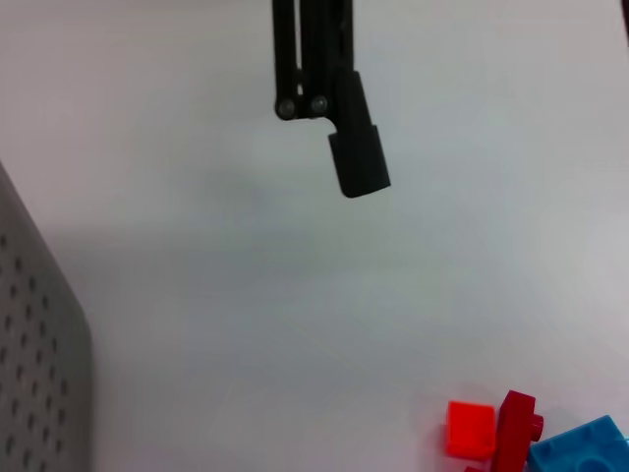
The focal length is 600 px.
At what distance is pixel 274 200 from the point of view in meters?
0.29

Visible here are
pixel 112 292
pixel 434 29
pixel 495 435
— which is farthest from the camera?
pixel 434 29

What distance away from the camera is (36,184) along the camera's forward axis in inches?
12.07

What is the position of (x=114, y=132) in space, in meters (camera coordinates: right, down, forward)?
(-0.105, -0.059, 0.328)

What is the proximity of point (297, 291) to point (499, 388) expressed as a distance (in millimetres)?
89

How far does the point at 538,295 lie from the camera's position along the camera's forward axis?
250mm

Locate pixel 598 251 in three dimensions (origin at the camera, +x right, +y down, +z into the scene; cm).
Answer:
(12.5, 0.5, 26.1)

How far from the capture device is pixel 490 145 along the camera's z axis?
0.30m

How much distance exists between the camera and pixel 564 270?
10.09 inches

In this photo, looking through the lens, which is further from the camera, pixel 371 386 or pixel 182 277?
pixel 182 277

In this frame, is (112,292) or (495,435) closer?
(495,435)

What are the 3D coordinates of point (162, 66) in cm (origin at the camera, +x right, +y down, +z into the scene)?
(-8.7, -10.4, 36.2)

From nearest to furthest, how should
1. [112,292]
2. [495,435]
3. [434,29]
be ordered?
1. [495,435]
2. [112,292]
3. [434,29]

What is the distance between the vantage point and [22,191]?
30.4 cm

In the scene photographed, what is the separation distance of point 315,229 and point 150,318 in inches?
3.28

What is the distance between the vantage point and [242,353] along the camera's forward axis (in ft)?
0.79

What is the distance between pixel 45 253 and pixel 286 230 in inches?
4.30

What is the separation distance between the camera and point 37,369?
177 mm

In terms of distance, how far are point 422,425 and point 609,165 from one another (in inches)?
6.41

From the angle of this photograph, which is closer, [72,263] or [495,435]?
[495,435]

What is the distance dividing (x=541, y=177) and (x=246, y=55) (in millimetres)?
186

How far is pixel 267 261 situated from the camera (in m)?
0.27

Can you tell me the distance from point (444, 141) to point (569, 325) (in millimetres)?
114
